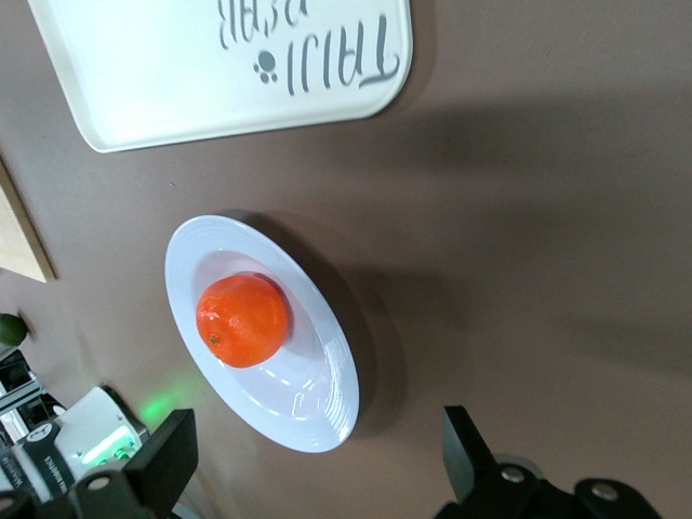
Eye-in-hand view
Side of the orange with respect to the end effector: left or right?
left
In the approach direction, what's the distance between the fingertips and the plate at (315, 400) in mm?
175 millimeters
Which way should I jog the tool to line it up with the plate, left or right?
left
how far forward must the claw go to be level with the orange
Report lengths in mm.
148 millimeters
